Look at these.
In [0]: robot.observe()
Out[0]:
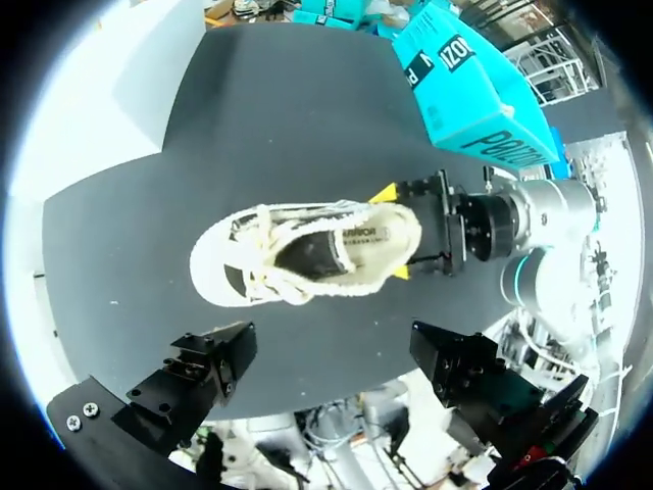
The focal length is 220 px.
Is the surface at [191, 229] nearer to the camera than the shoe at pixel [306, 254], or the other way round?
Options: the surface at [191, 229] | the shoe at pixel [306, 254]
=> the shoe at pixel [306, 254]
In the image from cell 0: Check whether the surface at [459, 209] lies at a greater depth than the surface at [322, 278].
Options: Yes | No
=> Yes
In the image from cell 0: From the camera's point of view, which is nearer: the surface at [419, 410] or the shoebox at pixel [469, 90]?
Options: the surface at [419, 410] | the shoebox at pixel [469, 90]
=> the shoebox at pixel [469, 90]
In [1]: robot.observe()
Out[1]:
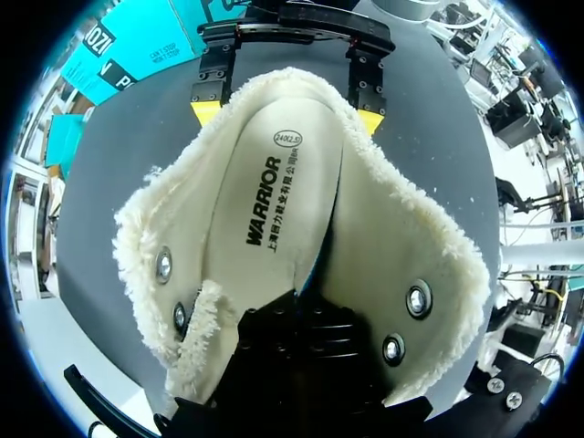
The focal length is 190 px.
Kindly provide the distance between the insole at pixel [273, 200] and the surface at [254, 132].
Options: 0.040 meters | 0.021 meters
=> 0.040 meters
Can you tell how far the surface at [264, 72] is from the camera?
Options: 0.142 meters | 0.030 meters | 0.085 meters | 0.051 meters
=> 0.142 meters
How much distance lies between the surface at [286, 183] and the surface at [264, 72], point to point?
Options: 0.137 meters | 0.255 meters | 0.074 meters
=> 0.137 meters
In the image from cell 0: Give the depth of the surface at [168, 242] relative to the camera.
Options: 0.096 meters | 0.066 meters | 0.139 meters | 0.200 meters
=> 0.200 meters
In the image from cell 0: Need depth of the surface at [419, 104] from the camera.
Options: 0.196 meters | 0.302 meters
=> 0.302 meters
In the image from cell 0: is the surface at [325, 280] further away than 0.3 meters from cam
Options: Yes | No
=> No
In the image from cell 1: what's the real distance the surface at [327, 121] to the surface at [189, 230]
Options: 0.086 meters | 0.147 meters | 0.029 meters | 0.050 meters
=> 0.086 meters
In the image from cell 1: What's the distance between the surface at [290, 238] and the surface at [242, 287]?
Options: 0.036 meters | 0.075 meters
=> 0.036 meters
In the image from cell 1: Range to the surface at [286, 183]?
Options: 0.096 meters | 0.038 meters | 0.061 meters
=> 0.096 meters
